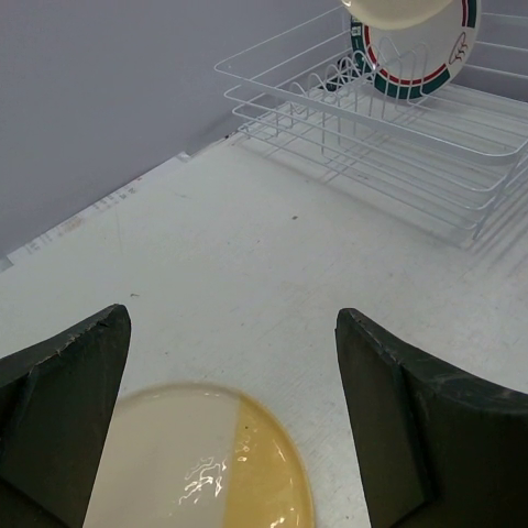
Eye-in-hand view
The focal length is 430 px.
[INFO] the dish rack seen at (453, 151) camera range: 0.381m.
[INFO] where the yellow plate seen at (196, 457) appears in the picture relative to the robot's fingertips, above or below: Below.
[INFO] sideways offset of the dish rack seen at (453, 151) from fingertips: Right by 0.188m.
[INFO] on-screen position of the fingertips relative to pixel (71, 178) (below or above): Below.
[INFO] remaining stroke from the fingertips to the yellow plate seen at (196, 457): 0.017m.
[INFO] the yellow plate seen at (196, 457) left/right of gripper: Left.
